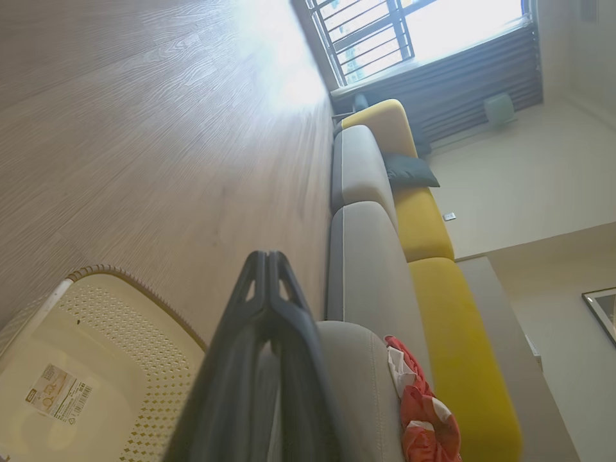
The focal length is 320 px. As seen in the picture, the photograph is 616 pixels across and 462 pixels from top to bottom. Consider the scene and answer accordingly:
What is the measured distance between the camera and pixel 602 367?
6.565 ft

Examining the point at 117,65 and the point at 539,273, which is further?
the point at 539,273

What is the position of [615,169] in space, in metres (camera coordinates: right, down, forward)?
(2.426, -0.487, 2.614)

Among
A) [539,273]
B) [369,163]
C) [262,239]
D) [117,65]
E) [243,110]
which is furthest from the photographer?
[539,273]

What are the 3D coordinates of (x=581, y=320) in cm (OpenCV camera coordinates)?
(182.1, 59.8, 223.2)

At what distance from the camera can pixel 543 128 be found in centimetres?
331.2

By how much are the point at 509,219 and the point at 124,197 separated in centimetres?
281.3

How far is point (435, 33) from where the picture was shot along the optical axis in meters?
3.553

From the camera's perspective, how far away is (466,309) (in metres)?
1.868

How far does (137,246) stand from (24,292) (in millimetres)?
219

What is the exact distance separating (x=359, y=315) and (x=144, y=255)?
944 mm

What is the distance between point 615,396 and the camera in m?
1.871

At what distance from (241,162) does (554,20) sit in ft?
12.241

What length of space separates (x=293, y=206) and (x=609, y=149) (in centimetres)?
298.4

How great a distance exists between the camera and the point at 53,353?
40.6 cm

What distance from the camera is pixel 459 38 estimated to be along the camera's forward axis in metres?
3.454

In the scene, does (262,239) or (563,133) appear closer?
(262,239)

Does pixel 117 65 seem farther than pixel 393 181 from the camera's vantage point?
No

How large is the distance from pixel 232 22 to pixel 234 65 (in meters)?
0.312

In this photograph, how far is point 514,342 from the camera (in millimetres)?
1963

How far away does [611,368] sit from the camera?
1.979 m

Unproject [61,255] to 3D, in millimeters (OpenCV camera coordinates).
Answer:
(-396, 39, 461)

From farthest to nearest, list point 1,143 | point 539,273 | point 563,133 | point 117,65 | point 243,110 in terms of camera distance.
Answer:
1. point 563,133
2. point 539,273
3. point 243,110
4. point 117,65
5. point 1,143
